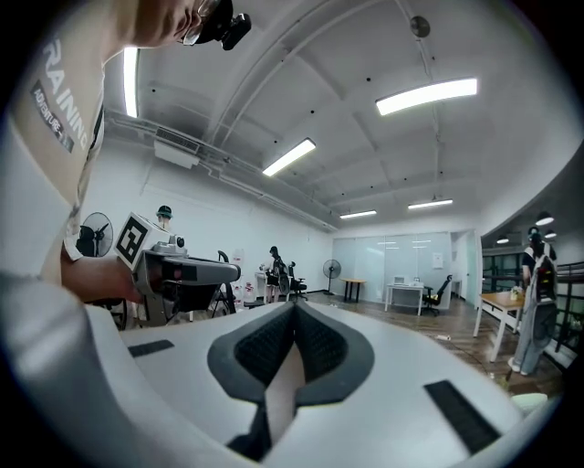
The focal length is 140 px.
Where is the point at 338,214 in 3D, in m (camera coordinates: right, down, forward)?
(1.583, -0.753, 4.951)

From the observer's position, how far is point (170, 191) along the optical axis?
230.7 centimetres

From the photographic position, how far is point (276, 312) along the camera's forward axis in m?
0.088

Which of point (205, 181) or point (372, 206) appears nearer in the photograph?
point (205, 181)

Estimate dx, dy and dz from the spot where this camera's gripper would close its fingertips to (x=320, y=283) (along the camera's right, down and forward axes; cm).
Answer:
(106.9, 201.3, 544.0)

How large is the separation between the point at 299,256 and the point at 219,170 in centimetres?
359.8

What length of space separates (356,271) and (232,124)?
5748 mm

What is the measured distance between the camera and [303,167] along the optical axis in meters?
3.671

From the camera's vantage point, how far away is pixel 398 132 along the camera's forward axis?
2.025m

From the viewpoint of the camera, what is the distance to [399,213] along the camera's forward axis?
4228mm

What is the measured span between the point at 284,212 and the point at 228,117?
3089mm

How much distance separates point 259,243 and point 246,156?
240.5 centimetres

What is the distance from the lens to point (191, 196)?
263.5 cm

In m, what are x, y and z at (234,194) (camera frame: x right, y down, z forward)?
(-1.603, -1.071, 3.395)

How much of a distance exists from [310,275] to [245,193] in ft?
12.152

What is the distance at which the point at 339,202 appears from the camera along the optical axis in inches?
198.91

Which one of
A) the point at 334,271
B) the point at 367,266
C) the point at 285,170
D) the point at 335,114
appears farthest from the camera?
the point at 334,271

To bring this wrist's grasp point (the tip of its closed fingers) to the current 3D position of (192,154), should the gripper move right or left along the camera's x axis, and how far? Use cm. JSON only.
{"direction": "left", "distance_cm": 200.7}

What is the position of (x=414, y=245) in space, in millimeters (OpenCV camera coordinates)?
(3876, 350, 3642)

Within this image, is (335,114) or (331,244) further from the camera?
(331,244)

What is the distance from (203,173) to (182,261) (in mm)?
3727

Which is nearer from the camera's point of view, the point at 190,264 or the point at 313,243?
the point at 190,264

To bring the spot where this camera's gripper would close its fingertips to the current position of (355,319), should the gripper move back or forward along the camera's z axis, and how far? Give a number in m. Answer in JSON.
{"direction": "back", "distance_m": 0.035}

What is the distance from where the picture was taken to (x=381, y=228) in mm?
4614

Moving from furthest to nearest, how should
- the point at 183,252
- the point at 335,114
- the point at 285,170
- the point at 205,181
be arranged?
the point at 285,170 > the point at 205,181 > the point at 335,114 > the point at 183,252

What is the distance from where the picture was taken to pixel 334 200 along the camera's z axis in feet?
17.105

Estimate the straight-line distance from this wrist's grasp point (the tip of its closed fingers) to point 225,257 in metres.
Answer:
1.096
